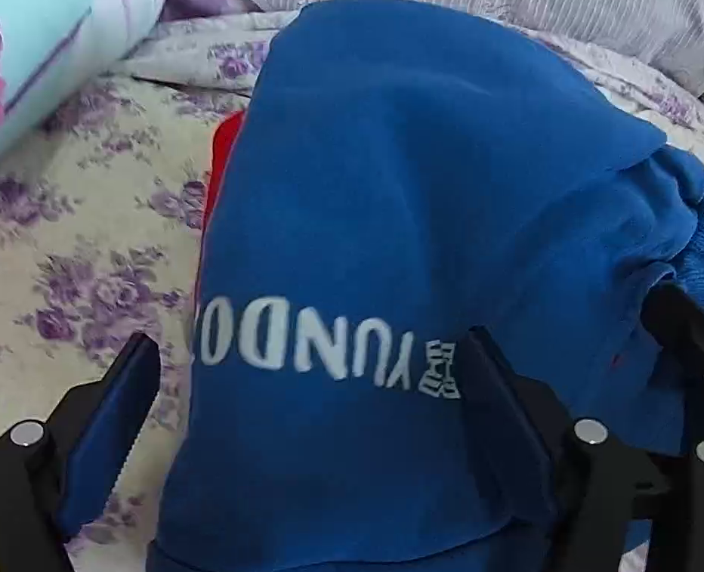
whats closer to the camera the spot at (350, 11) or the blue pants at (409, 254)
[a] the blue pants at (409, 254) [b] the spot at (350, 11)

a

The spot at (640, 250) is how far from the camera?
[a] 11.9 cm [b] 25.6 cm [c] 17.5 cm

a

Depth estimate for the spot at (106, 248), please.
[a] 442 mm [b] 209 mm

b

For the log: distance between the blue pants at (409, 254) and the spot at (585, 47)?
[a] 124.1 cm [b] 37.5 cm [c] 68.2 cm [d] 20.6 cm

b

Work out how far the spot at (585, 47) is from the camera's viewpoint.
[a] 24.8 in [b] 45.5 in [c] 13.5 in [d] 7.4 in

c

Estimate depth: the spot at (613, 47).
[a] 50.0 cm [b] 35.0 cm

b

